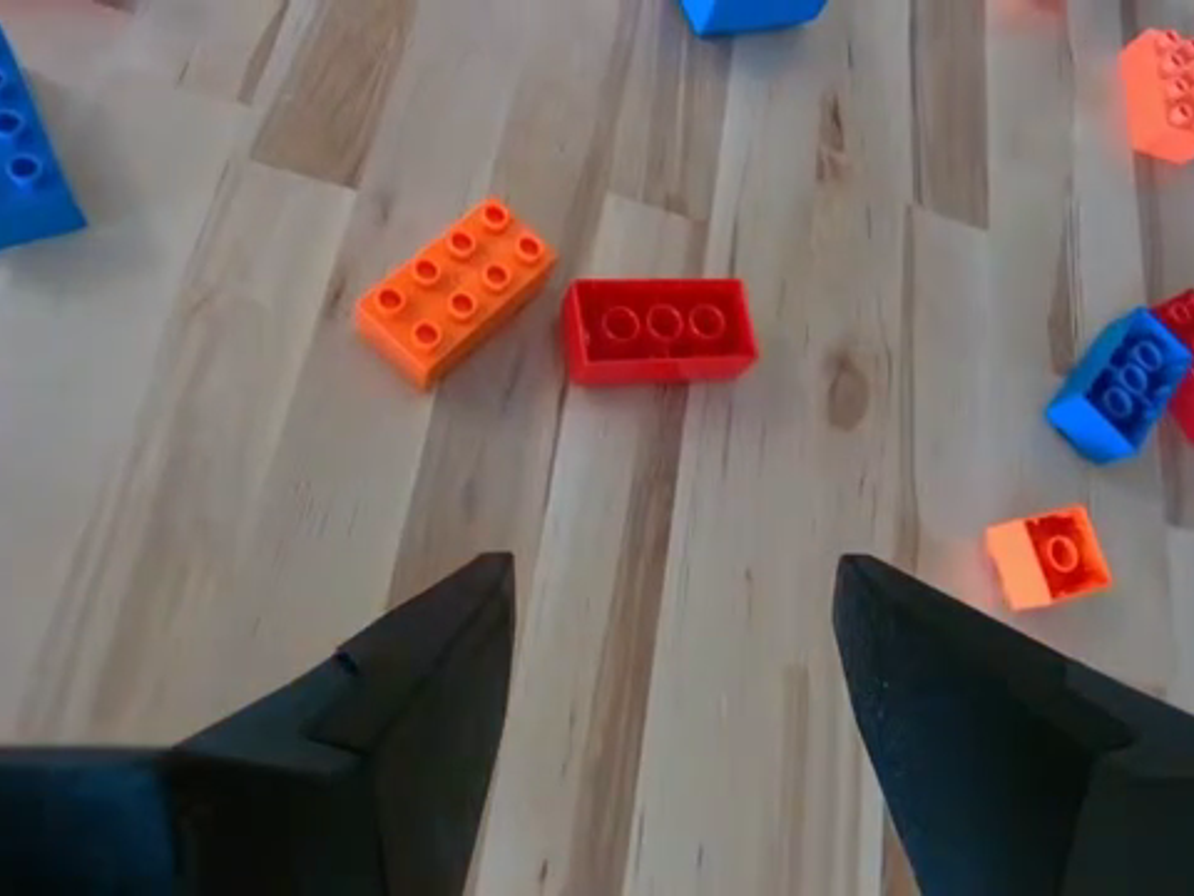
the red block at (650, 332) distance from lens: 27.6 centimetres.
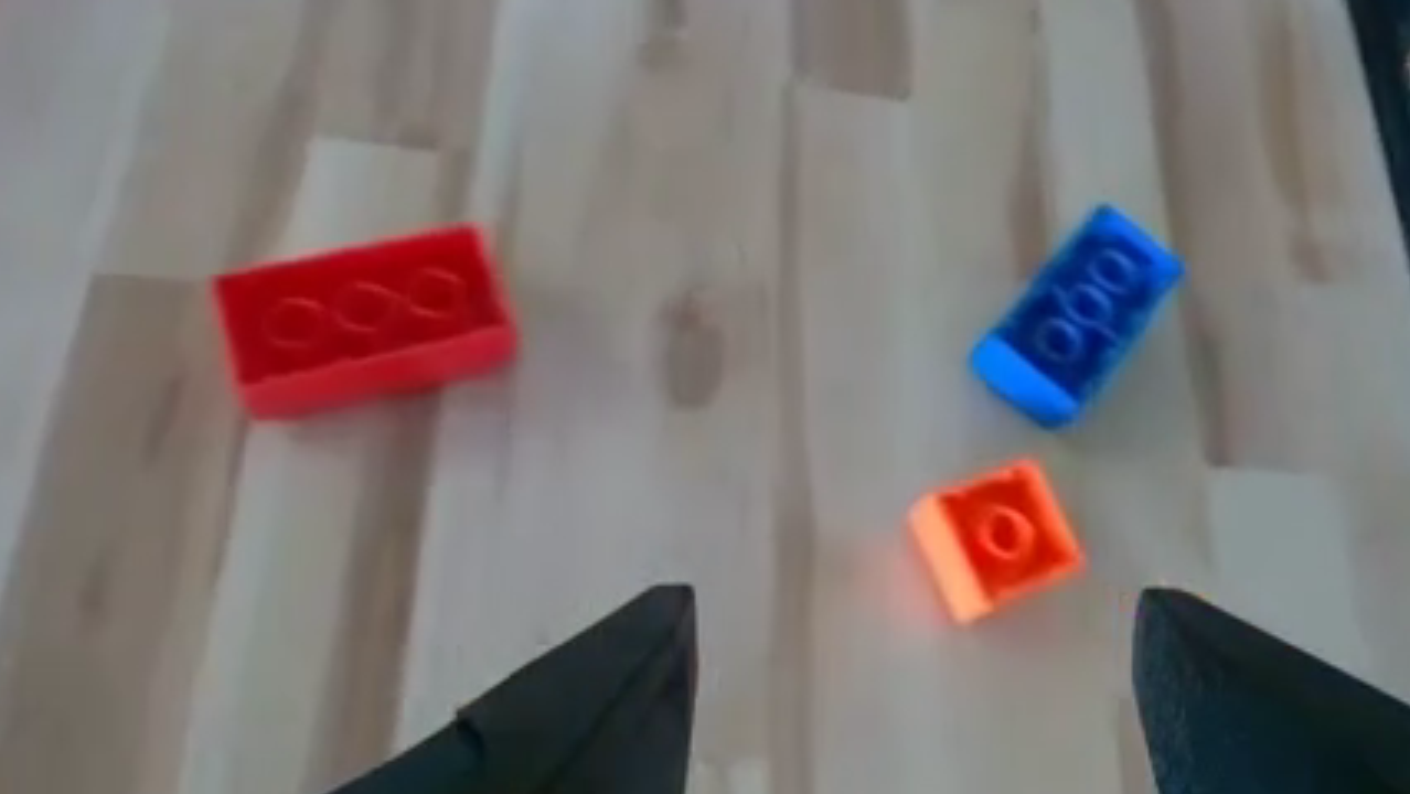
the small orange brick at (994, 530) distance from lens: 28.1 centimetres.
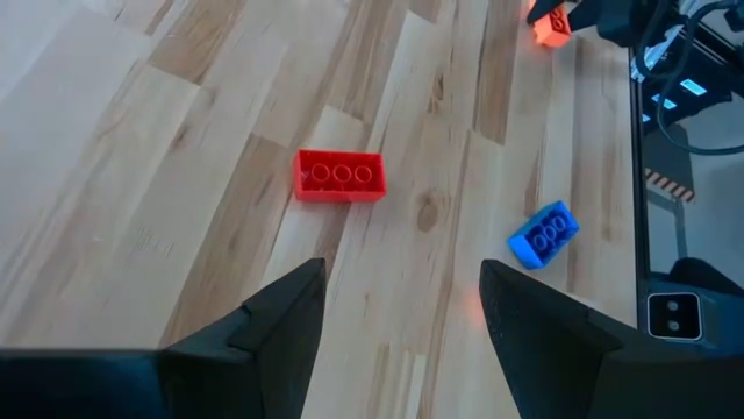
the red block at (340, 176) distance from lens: 27.6 centimetres.
